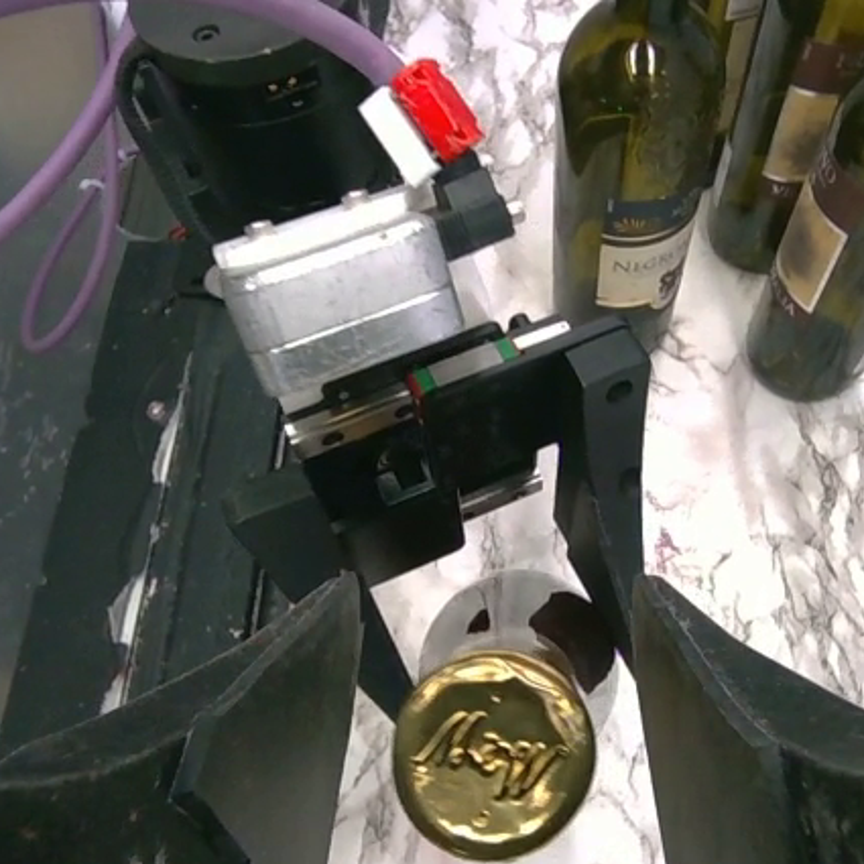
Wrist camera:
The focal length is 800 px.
**Does the gold cap @ [492, 747] measure less than 17 millimeters in width? Write 1 for yes and 0 for no.**
0

**Which is it in the photo: is the green wine bottle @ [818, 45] to the left or to the right of the gold cap @ [492, 747]?**
right

**Relative to the green wine bottle, is the gold cap @ [492, 747] farther from or closer to the camera?**
closer

